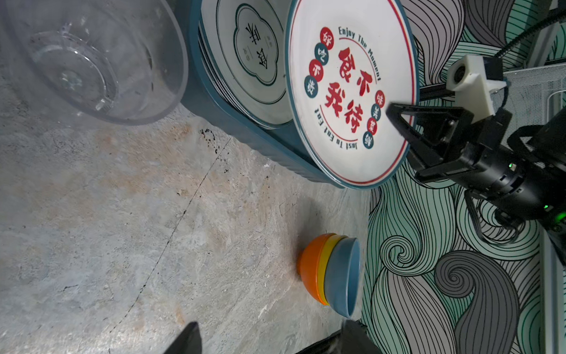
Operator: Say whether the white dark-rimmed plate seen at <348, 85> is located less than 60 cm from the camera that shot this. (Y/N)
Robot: Y
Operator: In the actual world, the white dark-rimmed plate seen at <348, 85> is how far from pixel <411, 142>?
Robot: Around 10.2 cm
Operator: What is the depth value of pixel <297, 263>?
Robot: Around 42.5 cm
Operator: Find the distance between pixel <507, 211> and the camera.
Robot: Around 29.5 cm
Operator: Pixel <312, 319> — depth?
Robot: Around 46.9 cm
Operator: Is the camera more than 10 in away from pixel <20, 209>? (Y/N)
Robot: N
